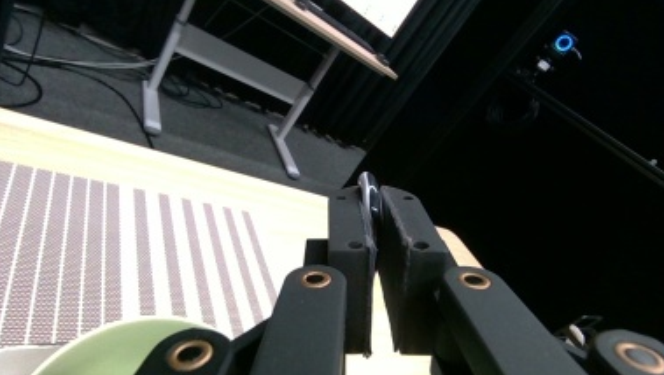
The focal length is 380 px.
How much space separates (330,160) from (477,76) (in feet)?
3.855

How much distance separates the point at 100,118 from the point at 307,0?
1033 millimetres

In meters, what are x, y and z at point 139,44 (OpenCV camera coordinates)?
(-1.041, -0.771, 2.069)

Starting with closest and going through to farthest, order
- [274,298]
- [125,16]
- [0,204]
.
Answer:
[0,204] → [274,298] → [125,16]

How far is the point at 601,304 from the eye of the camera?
1.243 m

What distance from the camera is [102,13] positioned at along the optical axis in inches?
75.67

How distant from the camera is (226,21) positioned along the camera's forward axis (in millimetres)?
2014

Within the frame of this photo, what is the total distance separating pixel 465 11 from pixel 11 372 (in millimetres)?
2798

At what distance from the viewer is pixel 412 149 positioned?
1806 mm

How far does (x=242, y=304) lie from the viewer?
329 millimetres

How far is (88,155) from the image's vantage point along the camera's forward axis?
0.360 metres

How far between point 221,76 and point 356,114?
3.189ft

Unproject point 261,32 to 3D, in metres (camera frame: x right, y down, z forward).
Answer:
(-0.382, -0.846, 2.089)

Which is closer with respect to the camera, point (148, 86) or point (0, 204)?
point (0, 204)

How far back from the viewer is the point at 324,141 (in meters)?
2.818

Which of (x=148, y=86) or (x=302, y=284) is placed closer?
(x=302, y=284)

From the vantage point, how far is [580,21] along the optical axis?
1.483 m

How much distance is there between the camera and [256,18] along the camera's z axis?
203.5cm

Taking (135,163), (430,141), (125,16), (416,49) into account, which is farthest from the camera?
(416,49)

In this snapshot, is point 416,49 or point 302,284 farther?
point 416,49

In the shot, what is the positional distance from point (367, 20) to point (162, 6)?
1073 millimetres

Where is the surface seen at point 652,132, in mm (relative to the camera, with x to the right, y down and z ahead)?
(1057, -181, 1233)

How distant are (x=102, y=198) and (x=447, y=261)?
336 millimetres
